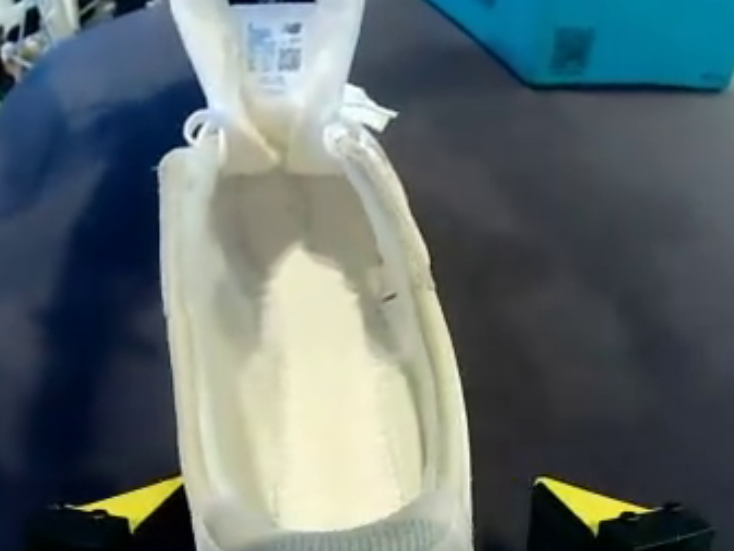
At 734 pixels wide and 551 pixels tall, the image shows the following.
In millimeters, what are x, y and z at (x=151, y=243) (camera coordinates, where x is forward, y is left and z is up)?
(269, 136, 22)

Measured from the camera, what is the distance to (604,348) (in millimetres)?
205

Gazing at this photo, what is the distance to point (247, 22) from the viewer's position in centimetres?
15.4

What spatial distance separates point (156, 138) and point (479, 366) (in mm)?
317

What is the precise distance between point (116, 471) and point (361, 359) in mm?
128

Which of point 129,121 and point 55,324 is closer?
point 55,324

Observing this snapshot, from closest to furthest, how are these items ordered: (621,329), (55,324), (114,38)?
(621,329) → (55,324) → (114,38)

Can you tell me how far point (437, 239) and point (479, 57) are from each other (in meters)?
0.262

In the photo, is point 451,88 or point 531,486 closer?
point 531,486

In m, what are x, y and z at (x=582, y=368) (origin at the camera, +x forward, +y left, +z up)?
(0.199, -0.103, -0.043)

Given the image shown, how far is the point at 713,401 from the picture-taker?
0.590 ft

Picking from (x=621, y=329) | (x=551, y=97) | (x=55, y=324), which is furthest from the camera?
(x=551, y=97)

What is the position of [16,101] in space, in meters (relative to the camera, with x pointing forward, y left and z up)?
(0.497, 0.511, 0.271)

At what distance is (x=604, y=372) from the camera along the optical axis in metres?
0.197

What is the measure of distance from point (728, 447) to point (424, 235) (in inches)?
7.98

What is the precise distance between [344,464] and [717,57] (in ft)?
1.802

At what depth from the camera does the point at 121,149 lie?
0.349m

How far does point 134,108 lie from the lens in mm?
399

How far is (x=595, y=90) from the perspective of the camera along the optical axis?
0.371m

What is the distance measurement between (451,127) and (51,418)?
0.324m

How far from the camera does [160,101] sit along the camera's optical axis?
0.398 meters

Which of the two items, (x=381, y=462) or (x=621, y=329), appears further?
(x=621, y=329)

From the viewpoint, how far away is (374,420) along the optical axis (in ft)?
0.583
